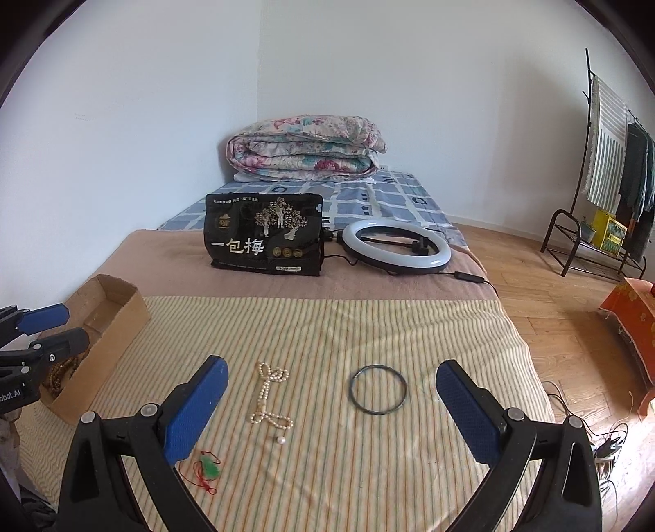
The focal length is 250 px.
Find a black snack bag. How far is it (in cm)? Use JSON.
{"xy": [264, 240], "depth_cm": 45.4}
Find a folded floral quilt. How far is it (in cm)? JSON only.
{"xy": [304, 149], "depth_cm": 104.1}
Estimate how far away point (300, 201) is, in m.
0.421
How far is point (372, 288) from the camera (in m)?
0.449
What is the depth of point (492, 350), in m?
0.316
